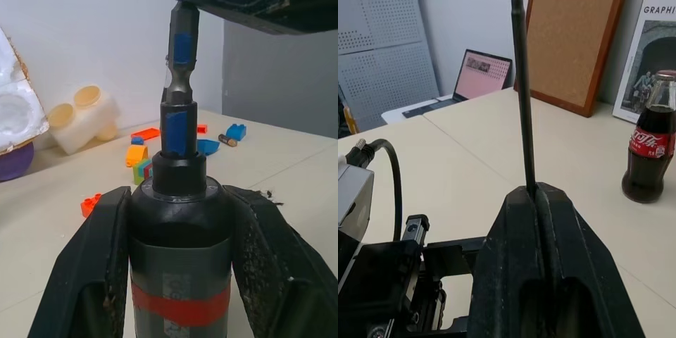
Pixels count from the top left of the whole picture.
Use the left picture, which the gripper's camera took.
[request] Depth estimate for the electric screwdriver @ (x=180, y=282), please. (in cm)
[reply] About 8.0 centimeters.
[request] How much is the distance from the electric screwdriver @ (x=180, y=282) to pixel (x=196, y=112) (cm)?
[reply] Around 4.9 centimeters.
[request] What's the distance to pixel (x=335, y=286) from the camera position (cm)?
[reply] Depth: 6.2 centimeters.
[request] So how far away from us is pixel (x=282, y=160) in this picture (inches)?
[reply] That's 17.8 inches.
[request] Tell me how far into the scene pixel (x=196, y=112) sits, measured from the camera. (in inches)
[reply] Estimated at 3.1 inches.
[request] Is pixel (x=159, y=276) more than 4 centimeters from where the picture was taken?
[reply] Yes
